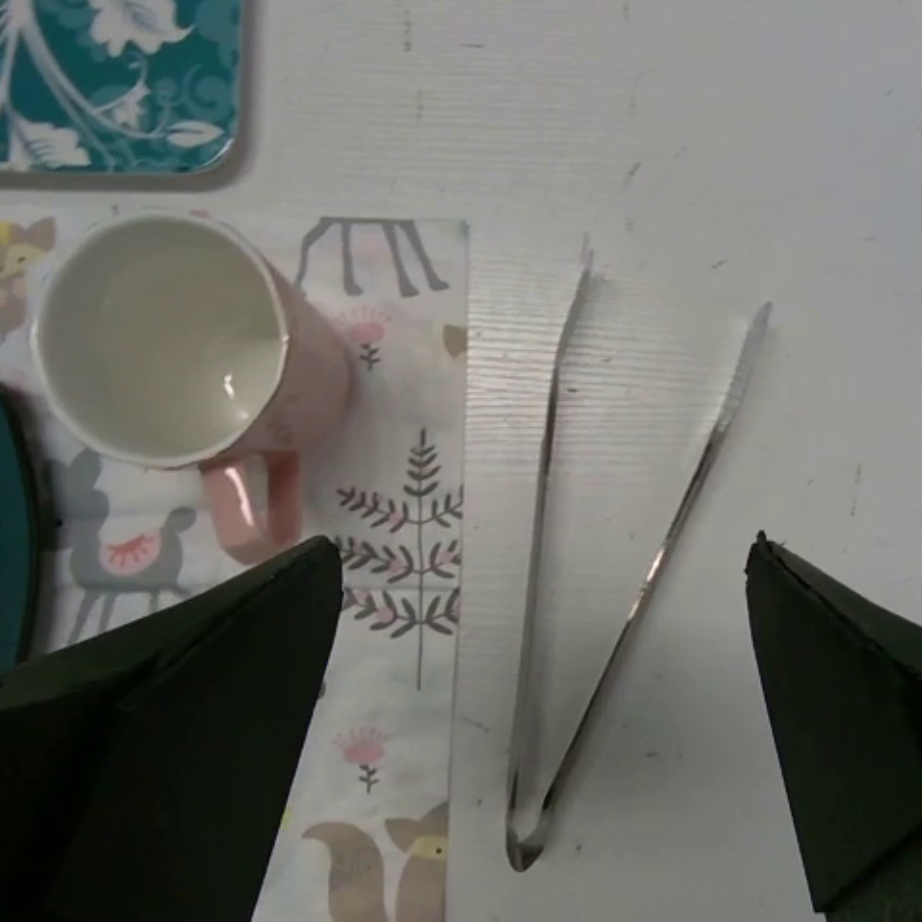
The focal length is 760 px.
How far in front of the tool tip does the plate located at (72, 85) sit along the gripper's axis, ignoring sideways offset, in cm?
27.5 cm
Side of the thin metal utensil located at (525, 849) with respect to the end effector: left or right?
Left
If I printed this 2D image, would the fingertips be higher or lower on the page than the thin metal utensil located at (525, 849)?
Higher
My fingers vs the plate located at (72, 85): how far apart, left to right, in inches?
Left by 9.0 in
